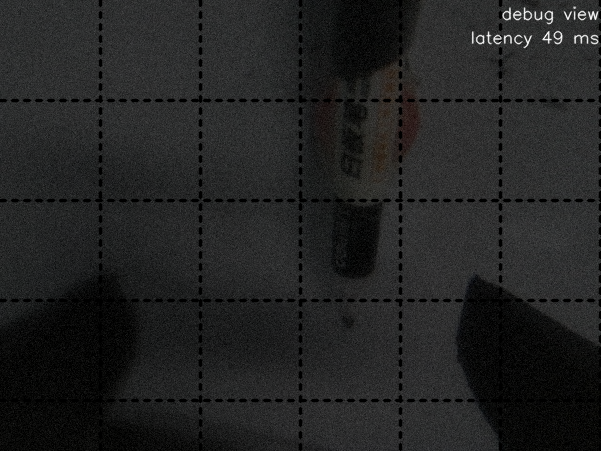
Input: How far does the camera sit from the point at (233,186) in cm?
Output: 16.5
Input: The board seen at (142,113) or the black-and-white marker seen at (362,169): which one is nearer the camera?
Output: black-and-white marker
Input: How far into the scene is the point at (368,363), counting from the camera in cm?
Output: 21.9
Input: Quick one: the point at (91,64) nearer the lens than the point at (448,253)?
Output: yes
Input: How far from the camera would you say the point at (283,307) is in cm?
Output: 20.3
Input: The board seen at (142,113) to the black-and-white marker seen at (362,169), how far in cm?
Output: 7.9
